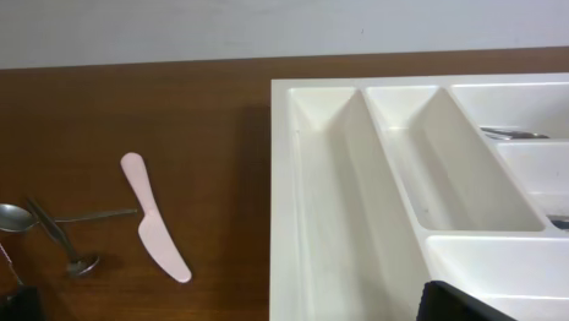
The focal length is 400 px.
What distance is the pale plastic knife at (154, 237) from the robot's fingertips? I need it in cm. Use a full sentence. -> The distance separating the pale plastic knife at (154, 237) from the fingertips is 23.7 cm.
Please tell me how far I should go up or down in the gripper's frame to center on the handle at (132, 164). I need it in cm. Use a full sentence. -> The gripper's vertical error to the handle at (132, 164), expressed in its own frame, is 10.6 cm down.
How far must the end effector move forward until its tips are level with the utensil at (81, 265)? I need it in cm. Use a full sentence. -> The gripper's remaining advance to be level with the utensil at (81, 265) is 16.7 cm.
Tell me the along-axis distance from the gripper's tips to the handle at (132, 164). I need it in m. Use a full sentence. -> In the pointing direction, the distance still to close between the jaws and the handle at (132, 164) is 0.290 m.
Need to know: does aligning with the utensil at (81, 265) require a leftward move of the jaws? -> Yes
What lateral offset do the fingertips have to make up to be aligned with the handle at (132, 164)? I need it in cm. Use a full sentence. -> Measured left/right from the fingertips, the handle at (132, 164) sits 10.3 cm to the left.
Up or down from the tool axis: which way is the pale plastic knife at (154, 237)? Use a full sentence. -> In the end effector's frame, the vertical direction toward the pale plastic knife at (154, 237) is down.
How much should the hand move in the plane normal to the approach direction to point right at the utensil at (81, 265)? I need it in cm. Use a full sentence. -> In the gripper's own frame, pointing the fingers straight at the utensil at (81, 265) calls for a shift of 11.7 cm to the left and 13.0 cm down.
